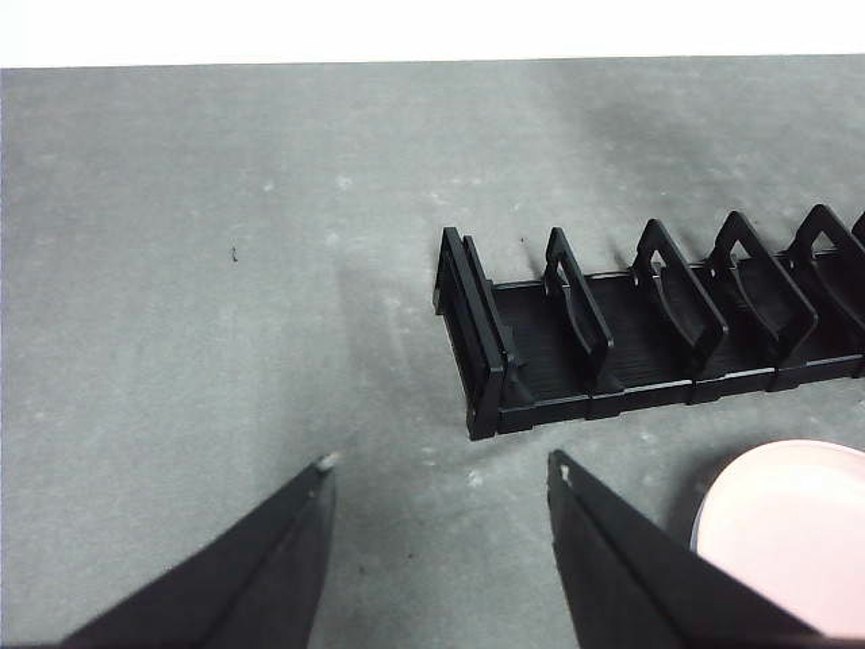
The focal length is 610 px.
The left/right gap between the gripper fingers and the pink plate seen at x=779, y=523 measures 8 inches right.
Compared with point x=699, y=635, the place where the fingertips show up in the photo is higher.
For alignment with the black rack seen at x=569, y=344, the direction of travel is right.
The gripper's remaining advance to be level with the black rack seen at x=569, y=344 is 12 inches.
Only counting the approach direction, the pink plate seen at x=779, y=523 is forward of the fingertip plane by 8 inches.
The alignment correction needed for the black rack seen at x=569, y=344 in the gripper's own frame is 4 inches right and 4 inches down.
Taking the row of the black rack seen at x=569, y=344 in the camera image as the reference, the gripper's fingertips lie below it.
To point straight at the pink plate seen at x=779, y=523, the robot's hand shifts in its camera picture down.
